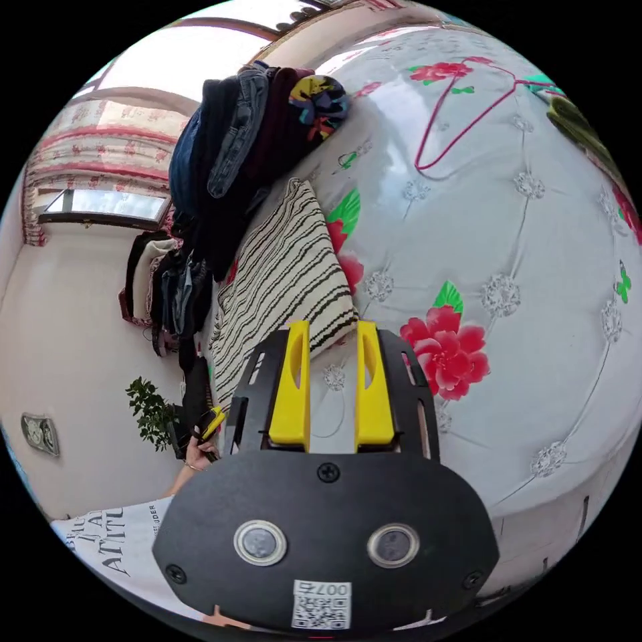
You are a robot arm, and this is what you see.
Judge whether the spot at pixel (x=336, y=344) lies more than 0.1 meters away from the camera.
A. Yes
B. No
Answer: A
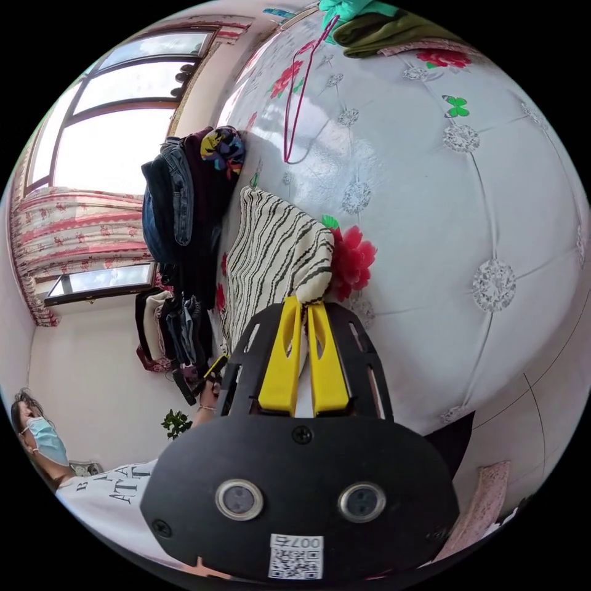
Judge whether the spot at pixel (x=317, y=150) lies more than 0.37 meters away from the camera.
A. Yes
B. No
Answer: B
